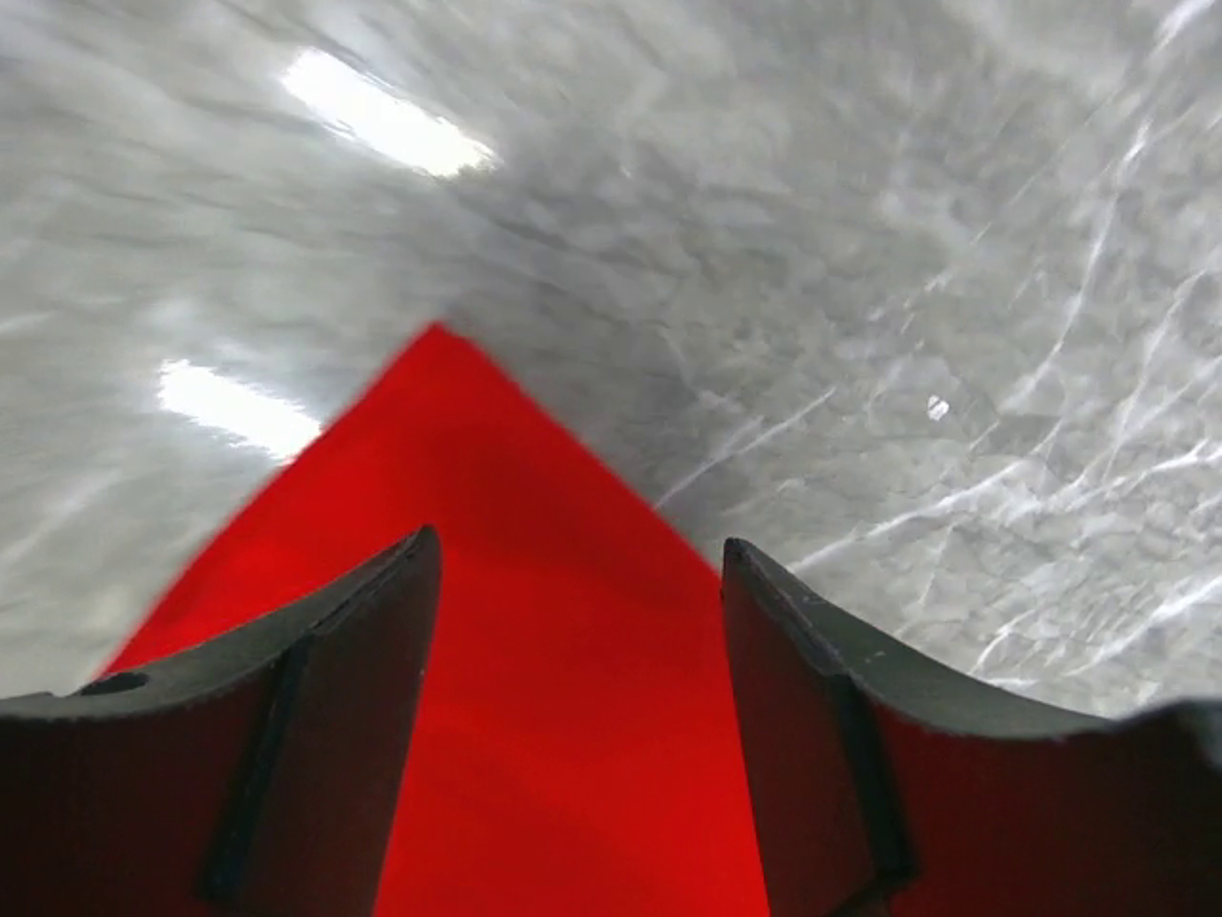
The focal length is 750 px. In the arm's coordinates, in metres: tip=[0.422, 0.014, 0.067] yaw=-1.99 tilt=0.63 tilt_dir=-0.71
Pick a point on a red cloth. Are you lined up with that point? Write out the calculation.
Red cloth: at (575, 784)
Going straight down, the gripper lands at: (545, 470)
Error right in the picture ≈ 0.008 m
Error up in the picture ≈ -0.105 m
Picture right, in the arm's axes = (cos(yaw), sin(yaw)) = (cos(-1.99), sin(-1.99)) = (-0.407, -0.913)
Picture up, in the arm's axes = (-sin(yaw), cos(yaw)) = (0.913, -0.407)
Move = error right · picture right + error up · picture up = 0.008 · (-0.407, -0.913) + (-0.105) · (0.913, -0.407) = (-0.099, 0.035) m
New position = tip + move = (0.422, 0.014) + (-0.099, 0.035) = (0.323, 0.049) m
Distance to move = √((-0.099)² + 0.035²) = 0.105 m
Lined up (within 0.02 m)? 0.105 ≥ 0.02, so no
